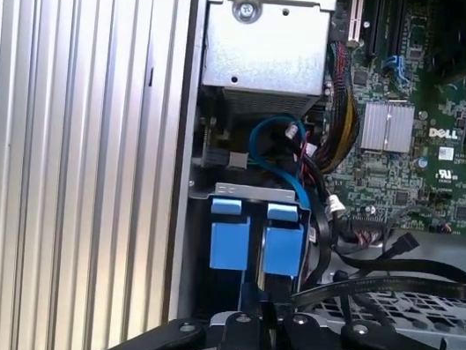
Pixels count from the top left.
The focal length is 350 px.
Query: Please tell me the depth of the grey drive cage at (243, 190) as seen from the camera.
1. 321 millimetres 2. 193 millimetres
Result: 2
Query: Tell me the depth offset from pixel (274, 25) to pixel (16, 254).
1. 81 millimetres 2. 178 millimetres 3. 17 millimetres 4. 37 millimetres
Result: 2
Query: In this picture, how far from the camera is pixel (190, 80)?
1. 106 millimetres 2. 179 millimetres
Result: 2
Query: Of pixel (238, 345) and pixel (78, 298), which lies nearer to the camera?
1. pixel (238, 345) 2. pixel (78, 298)
Result: 1
Query: Find the depth of pixel (237, 180).
1. 381 millimetres 2. 241 millimetres
Result: 2
Query: Can you estimate how far the grey drive cage at (243, 190) is from pixel (78, 298)?
1. 1114 millimetres 2. 688 millimetres 3. 263 millimetres 4. 425 millimetres
Result: 3
Query: How far from the camera would you say pixel (312, 217) is?
1. 511 millimetres 2. 233 millimetres 3. 106 millimetres 4. 1119 millimetres
Result: 2
